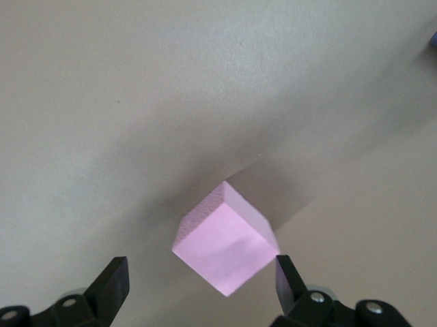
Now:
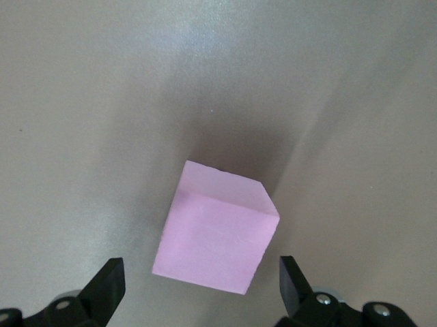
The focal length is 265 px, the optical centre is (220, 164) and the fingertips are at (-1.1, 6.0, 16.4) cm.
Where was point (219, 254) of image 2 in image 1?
[226, 259]
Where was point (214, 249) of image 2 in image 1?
[224, 254]
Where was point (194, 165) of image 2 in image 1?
[230, 187]
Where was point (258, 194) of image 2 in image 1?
[266, 228]
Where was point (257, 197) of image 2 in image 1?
[266, 231]
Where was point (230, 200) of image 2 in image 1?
[251, 225]
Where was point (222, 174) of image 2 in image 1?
[247, 203]
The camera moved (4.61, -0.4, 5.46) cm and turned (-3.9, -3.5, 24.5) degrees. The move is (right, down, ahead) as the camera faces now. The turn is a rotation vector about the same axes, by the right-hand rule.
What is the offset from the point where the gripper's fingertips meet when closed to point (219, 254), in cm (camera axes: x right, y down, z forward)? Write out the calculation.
In image 1: (226, 259)
Lens distortion: small
Corrected for the turn = (226, 259) rotated by (3.9, 3.5, -24.5) degrees = (276, 226)
Shift in x = 276 - 219 = 57 px
Pixels from centre = 276 - 220 = 56 px
Depth = (focal length × move right - pixels from centre × move ahead) / shift = (265 × 4.61 - 56 × 5.46) / 57 = (1221.65 - 305.76) / 57 = 915.89 / 57 = 16.1 cm
Right of the camera = (x - centre x) × depth / focal length = (219 - 220) × 16.1 / 265 = -0.1 cm
Down from the camera = (y - centre y) × depth / focal length = (254 - 164) × 16.1 / 265 = 5.5 cm
From the fingertips = (right, down, depth) - fingertips = (-0.1, 5.5, 16.1) - (-1.1, 6.0, 16.4) = (1.0, -0.5, -0.3) cm
Would closing now pinch that exact spot? yes
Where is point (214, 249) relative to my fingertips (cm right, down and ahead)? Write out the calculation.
In image 1: (224, 254)
Lens distortion: small
Corrected for the turn = (224, 254) rotated by (3.9, 3.5, -24.5) degrees = (272, 222)
Shift in x = 272 - 214 = 58 px
Pixels from centre = 272 - 220 = 52 px
Depth = (focal length × move right - pixels from centre × move ahead) / shift = (265 × 4.61 - 52 × 5.46) / 58 = (1221.65 - 283.92) / 58 = 937.73 / 58 = 16.2 cm
Right of the camera = (x - centre x) × depth / focal length = (214 - 220) × 16.2 / 265 = -0.4 cm
Down from the camera = (y - centre y) × depth / focal length = (249 - 164) × 16.2 / 265 = 5.2 cm
From the fingertips = (right, down, depth) - fingertips = (-0.4, 5.2, 16.2) - (-1.1, 6.0, 16.4) = (0.7, -0.8, -0.2) cm
Would closing now pinch that exact spot? yes
